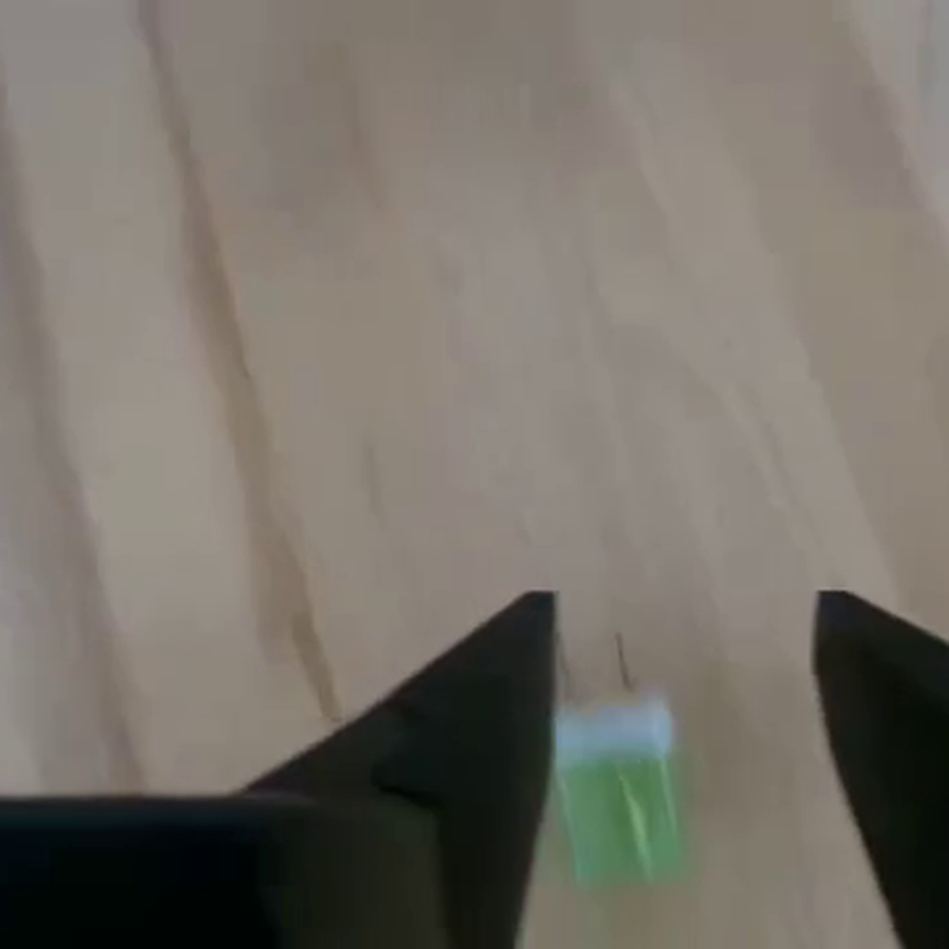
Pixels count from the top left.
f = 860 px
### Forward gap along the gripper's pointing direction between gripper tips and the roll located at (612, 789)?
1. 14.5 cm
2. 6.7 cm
2

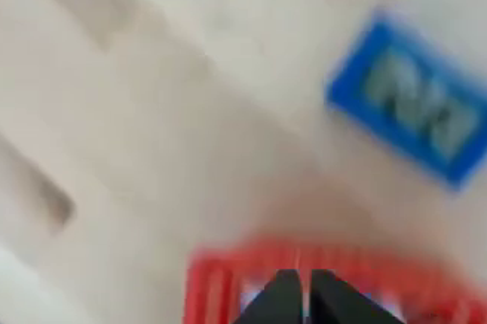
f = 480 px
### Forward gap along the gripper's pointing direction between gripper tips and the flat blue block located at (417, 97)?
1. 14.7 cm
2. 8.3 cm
2

